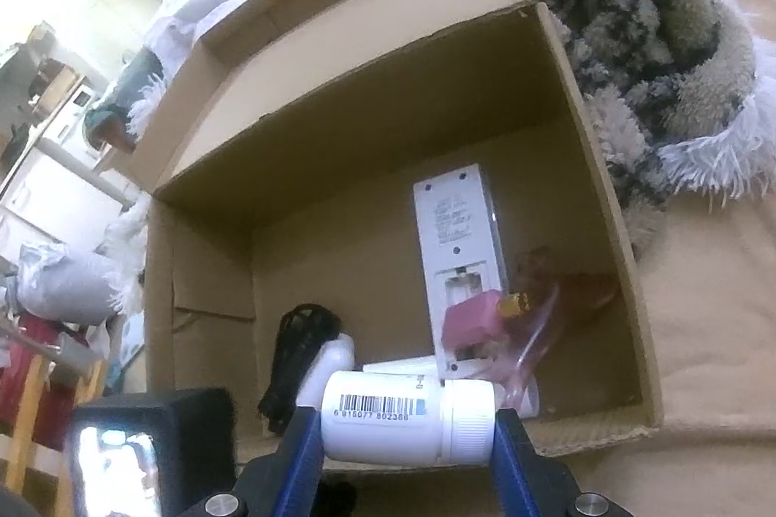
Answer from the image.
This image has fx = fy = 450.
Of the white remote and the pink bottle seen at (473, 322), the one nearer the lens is the pink bottle.
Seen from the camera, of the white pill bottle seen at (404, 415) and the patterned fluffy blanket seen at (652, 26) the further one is the patterned fluffy blanket.
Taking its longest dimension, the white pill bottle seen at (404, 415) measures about 1.8 inches.
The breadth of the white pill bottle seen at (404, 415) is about 0.9 inches.
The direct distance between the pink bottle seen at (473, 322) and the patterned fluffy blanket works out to 9.3 inches.
